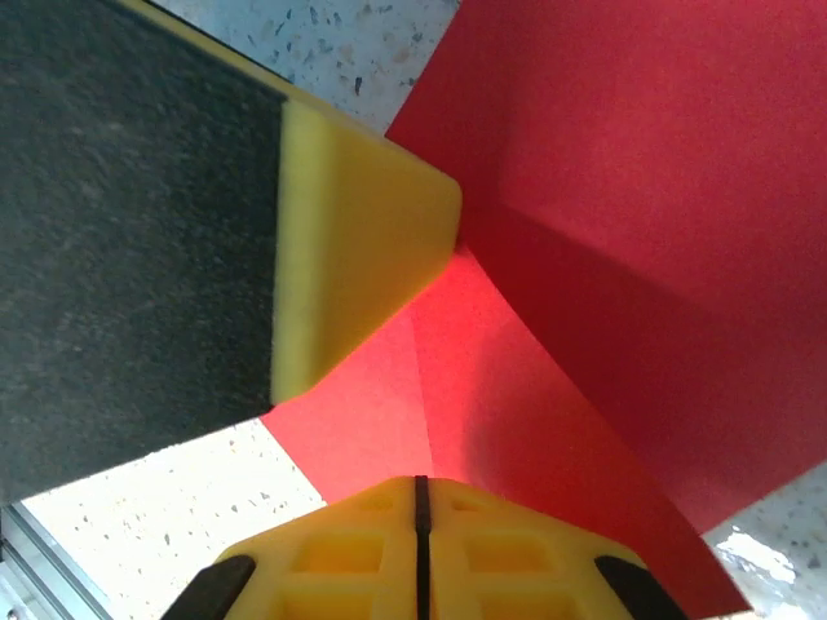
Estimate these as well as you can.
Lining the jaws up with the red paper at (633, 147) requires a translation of 3.6 cm right and 6.0 cm up.
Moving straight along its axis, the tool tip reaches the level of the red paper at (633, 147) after 2.2 cm.
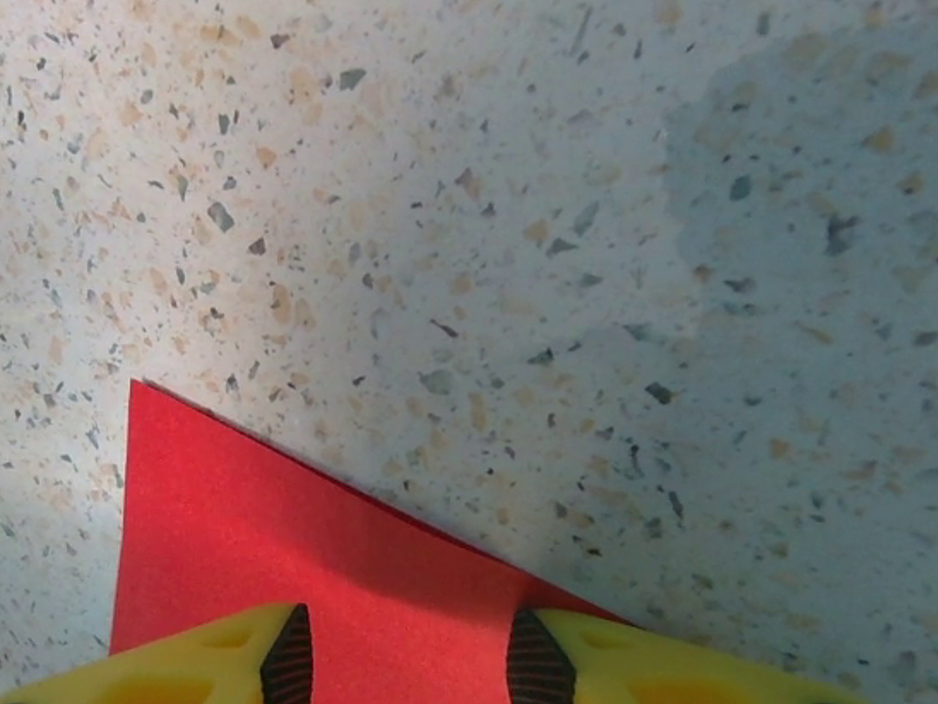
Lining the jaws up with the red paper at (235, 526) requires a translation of 3.0 cm left and 0.2 cm up.
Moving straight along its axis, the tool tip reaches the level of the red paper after 2.2 cm.
